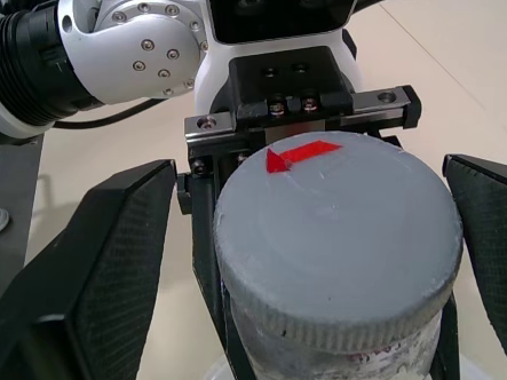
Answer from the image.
Question: need width of the grey lid near (338, 246)
Answer: 0.047 metres or so.

Question: From where this photo was taken, how far away is the grey lid near (338, 246)?
Answer: 0.084 metres.

